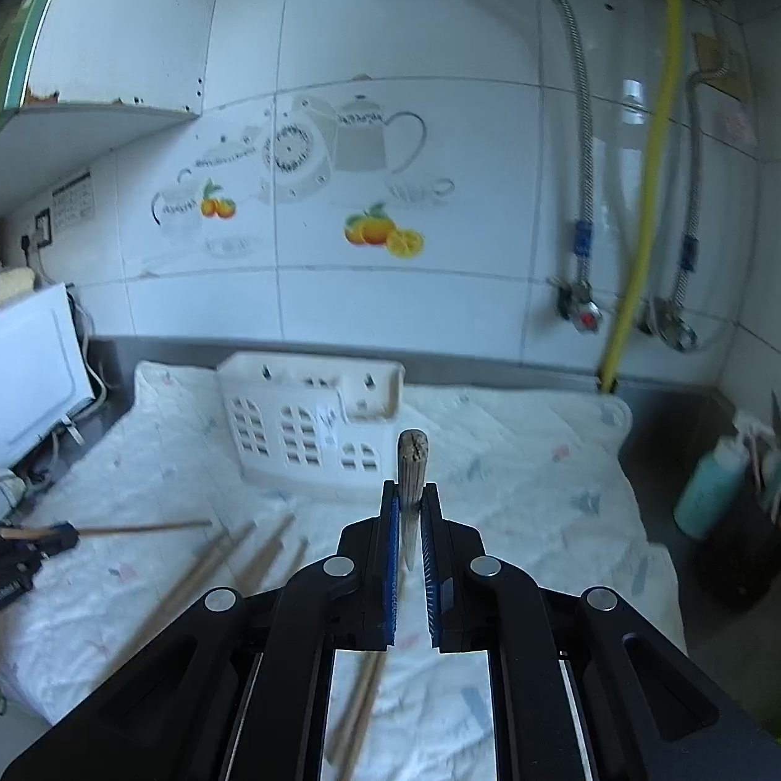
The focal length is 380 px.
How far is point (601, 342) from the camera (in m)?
0.45
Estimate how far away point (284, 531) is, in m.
0.37
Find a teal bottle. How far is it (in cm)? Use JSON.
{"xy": [708, 479], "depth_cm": 32.7}
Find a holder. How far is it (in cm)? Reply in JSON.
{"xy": [307, 423], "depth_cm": 36.8}
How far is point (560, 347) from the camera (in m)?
0.46
